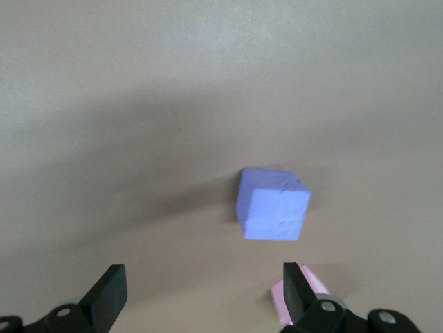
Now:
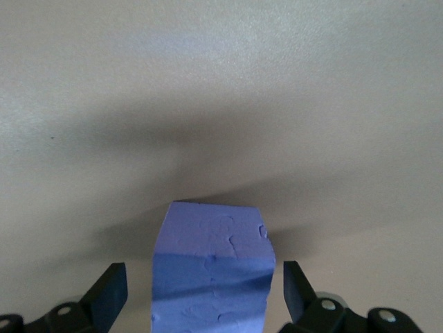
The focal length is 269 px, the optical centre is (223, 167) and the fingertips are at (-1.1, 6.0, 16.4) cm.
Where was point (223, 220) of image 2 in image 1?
[277, 176]
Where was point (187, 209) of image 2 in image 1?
[255, 172]
